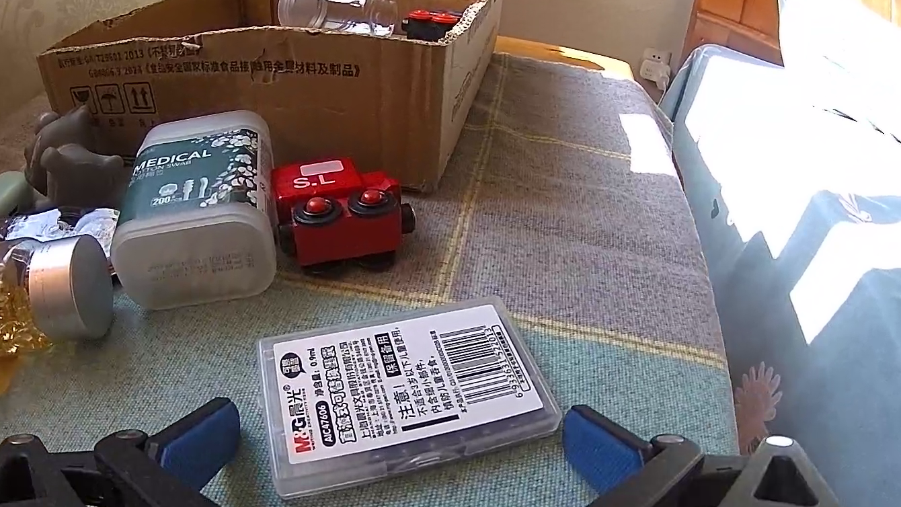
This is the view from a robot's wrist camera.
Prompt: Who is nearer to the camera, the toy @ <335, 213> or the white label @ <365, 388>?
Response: white label

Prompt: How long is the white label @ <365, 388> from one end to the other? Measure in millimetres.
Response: 78

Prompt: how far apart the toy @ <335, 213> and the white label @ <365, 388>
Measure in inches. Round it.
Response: 3

